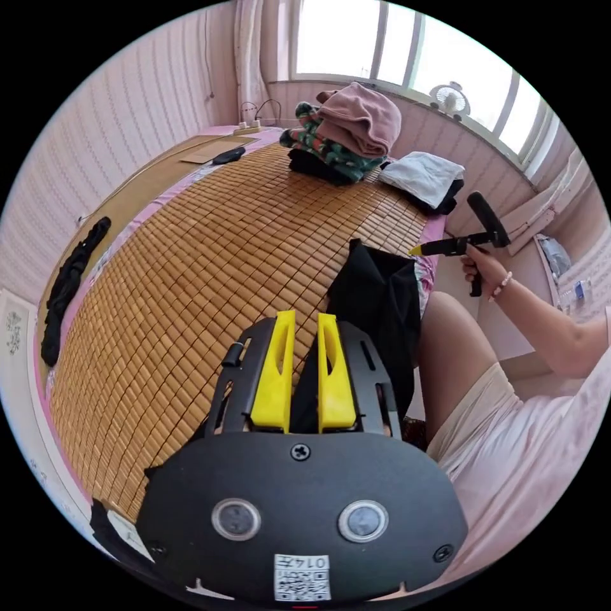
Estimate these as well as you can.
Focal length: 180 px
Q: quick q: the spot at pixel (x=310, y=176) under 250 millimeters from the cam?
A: No
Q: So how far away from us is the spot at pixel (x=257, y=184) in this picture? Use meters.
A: 0.546 meters
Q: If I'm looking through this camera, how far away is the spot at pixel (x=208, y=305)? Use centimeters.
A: 37.1 centimeters
